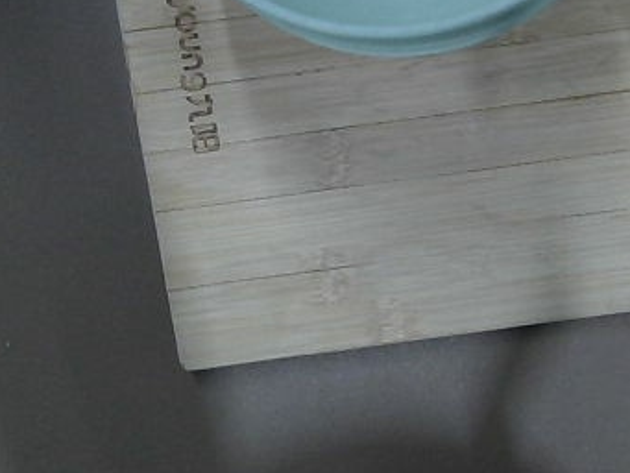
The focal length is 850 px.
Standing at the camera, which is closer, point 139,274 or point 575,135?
point 575,135

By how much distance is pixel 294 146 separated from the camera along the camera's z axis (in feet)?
1.04

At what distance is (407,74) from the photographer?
0.31 metres

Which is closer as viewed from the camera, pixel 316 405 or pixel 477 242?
pixel 477 242

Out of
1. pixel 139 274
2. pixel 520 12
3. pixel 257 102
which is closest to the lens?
pixel 520 12

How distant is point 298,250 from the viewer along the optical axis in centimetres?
32.7

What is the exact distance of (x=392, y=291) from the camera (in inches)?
13.00

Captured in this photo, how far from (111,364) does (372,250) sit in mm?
117

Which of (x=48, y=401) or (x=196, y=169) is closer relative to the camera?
(x=196, y=169)

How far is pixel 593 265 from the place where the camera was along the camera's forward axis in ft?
1.07

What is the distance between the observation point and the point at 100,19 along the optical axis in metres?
0.32

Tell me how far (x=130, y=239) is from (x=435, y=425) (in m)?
0.15

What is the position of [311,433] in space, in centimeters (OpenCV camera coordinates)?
(-0.1, 8.1, 35.8)

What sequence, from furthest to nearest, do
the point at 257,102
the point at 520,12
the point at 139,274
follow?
the point at 139,274, the point at 257,102, the point at 520,12

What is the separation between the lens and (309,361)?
0.35 m

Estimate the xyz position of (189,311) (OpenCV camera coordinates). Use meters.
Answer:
(-0.048, 0.029, 0.334)

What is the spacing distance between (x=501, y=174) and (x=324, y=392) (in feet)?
0.38

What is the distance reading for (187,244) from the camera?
1.077ft

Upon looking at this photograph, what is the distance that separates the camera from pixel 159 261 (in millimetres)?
343

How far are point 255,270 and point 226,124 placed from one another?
0.06 metres

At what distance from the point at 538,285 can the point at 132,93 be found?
0.17m

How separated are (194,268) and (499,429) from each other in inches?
5.60

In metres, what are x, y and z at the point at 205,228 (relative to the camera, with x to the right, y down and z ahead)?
(-0.041, -0.003, 0.327)
